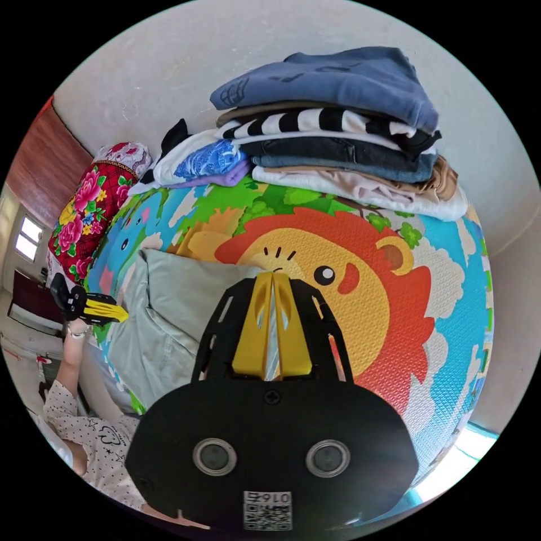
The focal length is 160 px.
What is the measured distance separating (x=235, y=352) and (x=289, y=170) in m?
0.35

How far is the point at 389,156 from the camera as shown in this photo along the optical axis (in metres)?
0.15

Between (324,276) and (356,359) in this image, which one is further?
(324,276)

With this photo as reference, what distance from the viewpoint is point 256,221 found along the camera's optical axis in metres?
0.31

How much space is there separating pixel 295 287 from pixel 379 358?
0.594ft

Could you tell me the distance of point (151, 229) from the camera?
0.42m

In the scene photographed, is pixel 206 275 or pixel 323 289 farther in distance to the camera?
pixel 206 275

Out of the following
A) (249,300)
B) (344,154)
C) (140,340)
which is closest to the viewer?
(249,300)

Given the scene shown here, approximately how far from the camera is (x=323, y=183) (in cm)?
27.7

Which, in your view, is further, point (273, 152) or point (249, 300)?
point (273, 152)

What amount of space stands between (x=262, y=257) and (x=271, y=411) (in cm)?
24.5

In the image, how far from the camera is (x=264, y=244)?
282 millimetres

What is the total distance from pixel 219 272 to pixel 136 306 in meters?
0.24

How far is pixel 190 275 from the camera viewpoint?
289 millimetres

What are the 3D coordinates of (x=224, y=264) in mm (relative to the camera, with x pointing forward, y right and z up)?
(282, -89, 21)

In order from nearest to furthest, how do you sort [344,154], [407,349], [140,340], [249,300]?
[249,300], [407,349], [344,154], [140,340]

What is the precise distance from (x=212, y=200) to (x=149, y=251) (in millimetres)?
215

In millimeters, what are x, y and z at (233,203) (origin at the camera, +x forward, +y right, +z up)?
(347, -93, 170)

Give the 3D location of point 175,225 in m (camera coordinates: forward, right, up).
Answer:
(0.385, -0.273, 0.142)

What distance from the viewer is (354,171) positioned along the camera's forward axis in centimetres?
22.0

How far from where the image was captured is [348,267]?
228 millimetres

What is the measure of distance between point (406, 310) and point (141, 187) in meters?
1.10

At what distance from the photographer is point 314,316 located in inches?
3.17
